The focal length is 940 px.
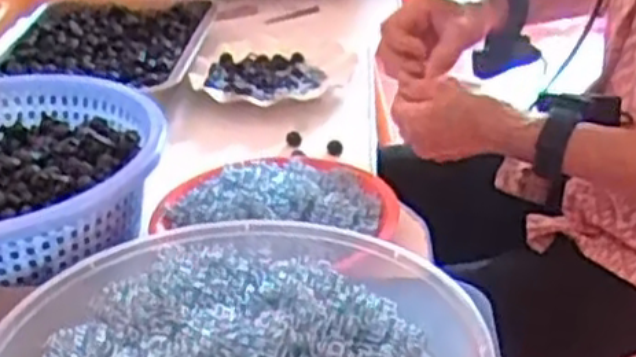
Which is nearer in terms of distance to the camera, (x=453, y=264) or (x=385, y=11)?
(x=453, y=264)

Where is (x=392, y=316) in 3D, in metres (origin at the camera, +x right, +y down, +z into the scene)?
(0.038, 0.071, 0.482)

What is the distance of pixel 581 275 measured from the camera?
2.764 ft

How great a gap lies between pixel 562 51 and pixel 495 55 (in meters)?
0.080

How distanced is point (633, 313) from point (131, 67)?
590 mm

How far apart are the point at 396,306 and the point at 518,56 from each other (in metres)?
0.586

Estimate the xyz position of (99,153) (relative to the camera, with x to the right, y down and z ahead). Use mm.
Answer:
(-173, -20, 737)

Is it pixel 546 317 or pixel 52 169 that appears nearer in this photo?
pixel 52 169

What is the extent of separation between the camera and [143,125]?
78.6 centimetres

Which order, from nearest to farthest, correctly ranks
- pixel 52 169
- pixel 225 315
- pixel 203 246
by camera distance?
pixel 225 315
pixel 203 246
pixel 52 169

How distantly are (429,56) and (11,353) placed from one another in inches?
23.17

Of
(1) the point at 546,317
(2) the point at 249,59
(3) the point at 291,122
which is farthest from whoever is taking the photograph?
(2) the point at 249,59

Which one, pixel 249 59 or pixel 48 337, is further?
pixel 249 59

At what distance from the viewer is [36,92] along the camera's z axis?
2.820ft

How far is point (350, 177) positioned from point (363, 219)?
66mm

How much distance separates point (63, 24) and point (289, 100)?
37.2 cm

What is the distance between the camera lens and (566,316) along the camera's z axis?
830mm

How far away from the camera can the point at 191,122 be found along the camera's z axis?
0.997m

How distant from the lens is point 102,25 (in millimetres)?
1215

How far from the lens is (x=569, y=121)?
810mm

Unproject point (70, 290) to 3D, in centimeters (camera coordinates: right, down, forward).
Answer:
(-12.9, 5.9, 48.3)

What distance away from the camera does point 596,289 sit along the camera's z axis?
83.0cm

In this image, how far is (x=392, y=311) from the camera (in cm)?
48.5
